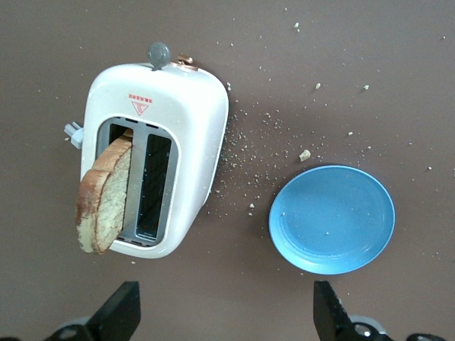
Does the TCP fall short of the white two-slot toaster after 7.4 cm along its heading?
Yes.

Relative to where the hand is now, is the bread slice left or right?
Left.

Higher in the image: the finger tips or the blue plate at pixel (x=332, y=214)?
The blue plate at pixel (x=332, y=214).

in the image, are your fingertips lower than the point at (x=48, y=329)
No.

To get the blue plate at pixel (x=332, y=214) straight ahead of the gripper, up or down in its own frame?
Down.

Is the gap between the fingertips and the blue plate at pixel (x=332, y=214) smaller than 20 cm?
No.

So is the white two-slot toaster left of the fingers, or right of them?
Left.

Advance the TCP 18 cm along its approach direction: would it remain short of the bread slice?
No.

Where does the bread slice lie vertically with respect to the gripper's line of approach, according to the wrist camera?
Up: 3.8 cm.

